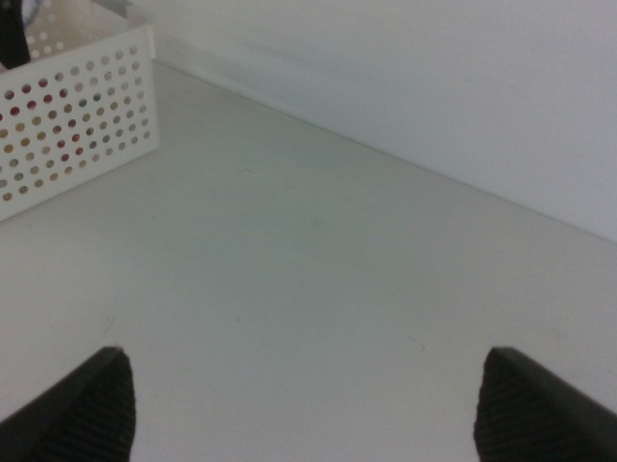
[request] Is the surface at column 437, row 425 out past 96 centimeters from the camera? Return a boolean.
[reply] False
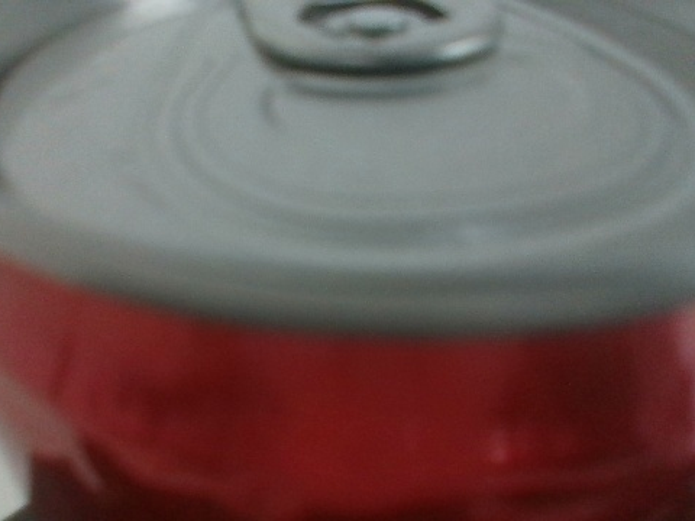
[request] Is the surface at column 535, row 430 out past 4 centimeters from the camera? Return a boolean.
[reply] True
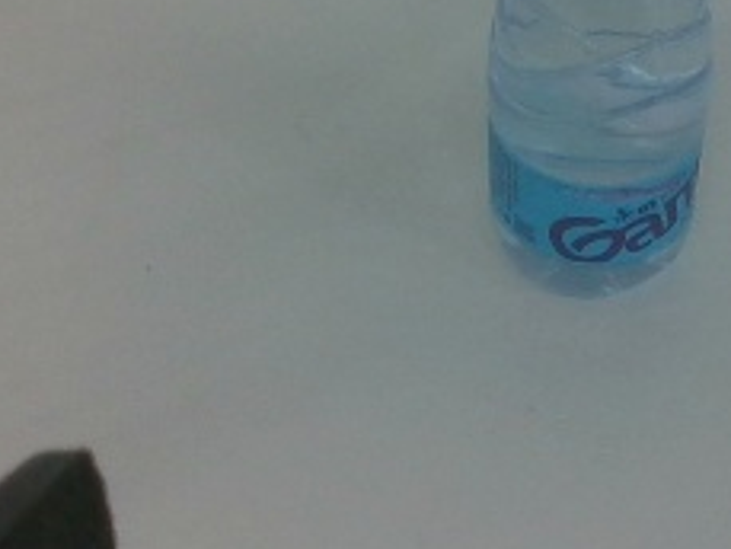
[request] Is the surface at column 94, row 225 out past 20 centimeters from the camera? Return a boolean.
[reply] True
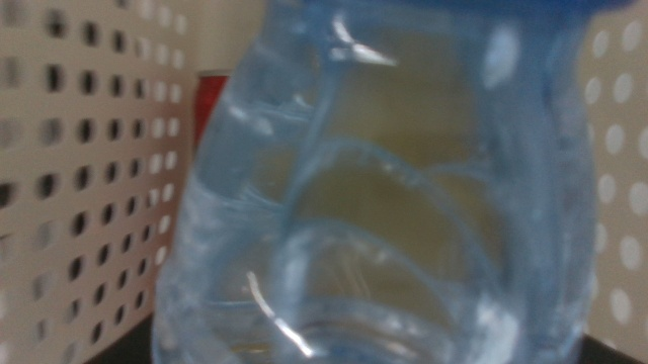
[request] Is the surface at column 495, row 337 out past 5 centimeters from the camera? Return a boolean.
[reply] True
